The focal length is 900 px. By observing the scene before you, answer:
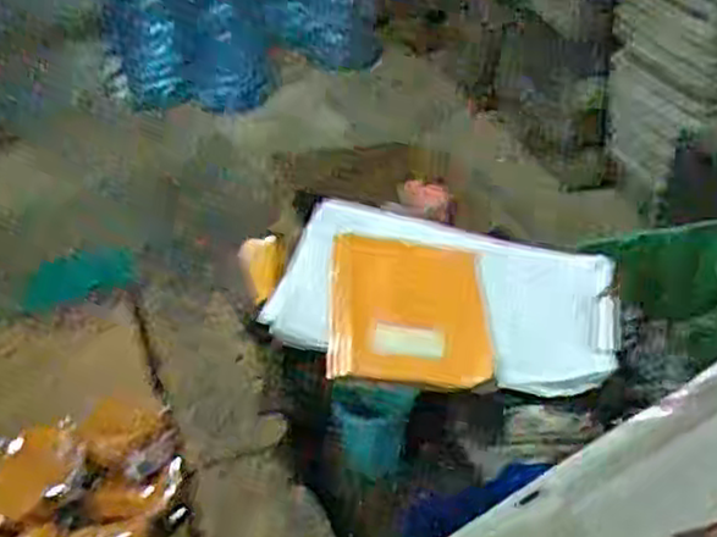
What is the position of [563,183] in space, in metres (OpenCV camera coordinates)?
(0.515, -0.213, 2.254)

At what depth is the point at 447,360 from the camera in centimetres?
85.7

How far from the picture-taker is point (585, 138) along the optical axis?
2246mm

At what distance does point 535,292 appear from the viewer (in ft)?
3.15

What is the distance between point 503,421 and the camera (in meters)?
0.86

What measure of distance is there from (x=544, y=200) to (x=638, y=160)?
245 millimetres

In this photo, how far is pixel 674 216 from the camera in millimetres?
2124

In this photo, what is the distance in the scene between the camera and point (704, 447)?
1.572ft

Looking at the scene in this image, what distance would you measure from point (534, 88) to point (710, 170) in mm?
468

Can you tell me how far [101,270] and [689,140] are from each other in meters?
1.56

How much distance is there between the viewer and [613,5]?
6.839 ft

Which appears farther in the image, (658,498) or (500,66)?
(500,66)

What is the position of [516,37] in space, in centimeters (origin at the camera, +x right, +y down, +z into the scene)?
(39.6, -58.1, 225.8)

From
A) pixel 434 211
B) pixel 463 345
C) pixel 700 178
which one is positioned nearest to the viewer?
pixel 463 345

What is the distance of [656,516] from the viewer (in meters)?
0.48

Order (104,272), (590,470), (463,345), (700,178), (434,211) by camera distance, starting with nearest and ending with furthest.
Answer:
(590,470) < (463,345) < (104,272) < (434,211) < (700,178)

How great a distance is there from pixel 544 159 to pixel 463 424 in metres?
1.53

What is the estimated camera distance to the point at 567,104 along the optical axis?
7.367 ft

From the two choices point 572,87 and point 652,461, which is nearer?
point 652,461

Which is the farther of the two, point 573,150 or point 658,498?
point 573,150

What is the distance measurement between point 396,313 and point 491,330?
10.0 cm

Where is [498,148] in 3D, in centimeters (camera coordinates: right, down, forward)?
(35.6, -30.5, 228.0)

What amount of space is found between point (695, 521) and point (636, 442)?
54 millimetres
